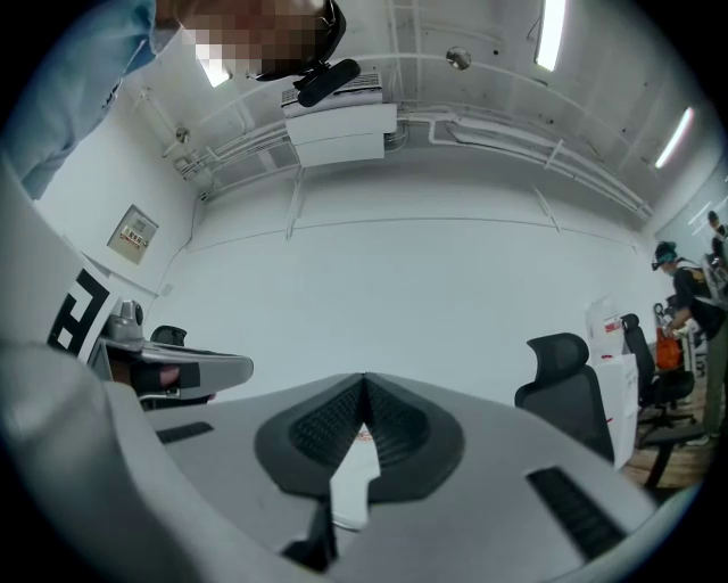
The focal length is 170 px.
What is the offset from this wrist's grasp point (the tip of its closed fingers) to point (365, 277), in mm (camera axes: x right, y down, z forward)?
(-7, -135, 910)

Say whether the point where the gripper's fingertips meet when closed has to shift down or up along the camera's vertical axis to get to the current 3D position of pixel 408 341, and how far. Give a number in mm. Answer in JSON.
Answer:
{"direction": "down", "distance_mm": 213}

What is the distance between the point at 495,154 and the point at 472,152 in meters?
0.317

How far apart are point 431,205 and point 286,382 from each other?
1520mm

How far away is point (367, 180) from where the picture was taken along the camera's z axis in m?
1.302

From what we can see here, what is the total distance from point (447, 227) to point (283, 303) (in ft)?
3.943

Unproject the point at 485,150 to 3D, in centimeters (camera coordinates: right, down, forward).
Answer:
(130.9, -156.8, 136.9)

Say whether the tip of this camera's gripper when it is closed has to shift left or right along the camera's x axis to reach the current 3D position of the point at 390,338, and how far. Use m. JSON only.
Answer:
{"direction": "right", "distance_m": 0.128}

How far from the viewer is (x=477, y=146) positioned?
3.345 ft

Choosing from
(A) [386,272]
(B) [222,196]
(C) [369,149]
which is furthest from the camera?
(B) [222,196]

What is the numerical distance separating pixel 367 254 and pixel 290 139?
1.191 m

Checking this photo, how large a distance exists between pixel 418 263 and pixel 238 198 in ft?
6.398

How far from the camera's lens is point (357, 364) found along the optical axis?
86.3cm

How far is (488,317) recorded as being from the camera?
86.9 cm

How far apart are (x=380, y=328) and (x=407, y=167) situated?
1392 millimetres

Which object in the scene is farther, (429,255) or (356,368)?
(429,255)

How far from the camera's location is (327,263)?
3.528ft

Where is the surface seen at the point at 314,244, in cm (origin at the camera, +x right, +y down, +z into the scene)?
(-37.2, -32.5, 113.7)

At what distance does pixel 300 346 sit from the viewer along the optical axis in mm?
921

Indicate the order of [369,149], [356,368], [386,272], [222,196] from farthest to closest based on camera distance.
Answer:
[222,196] → [369,149] → [386,272] → [356,368]

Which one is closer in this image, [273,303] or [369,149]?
[273,303]

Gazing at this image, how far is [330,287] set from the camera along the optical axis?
3.343ft

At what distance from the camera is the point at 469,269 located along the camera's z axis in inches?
38.24

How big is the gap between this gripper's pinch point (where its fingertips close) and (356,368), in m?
0.832

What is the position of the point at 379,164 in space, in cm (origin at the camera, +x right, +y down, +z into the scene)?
(10.4, -116.6, 136.8)

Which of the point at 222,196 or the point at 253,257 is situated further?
the point at 222,196

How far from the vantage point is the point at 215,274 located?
1158 millimetres
